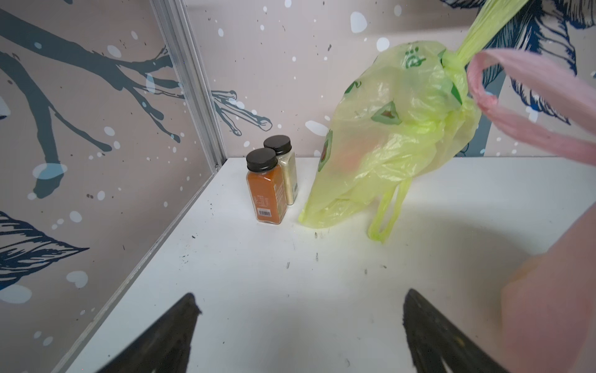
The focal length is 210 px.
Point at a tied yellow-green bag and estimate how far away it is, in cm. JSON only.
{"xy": [396, 135], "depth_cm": 23.2}
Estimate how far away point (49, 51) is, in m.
0.24
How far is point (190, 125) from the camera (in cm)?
47.8
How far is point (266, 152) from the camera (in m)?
0.30
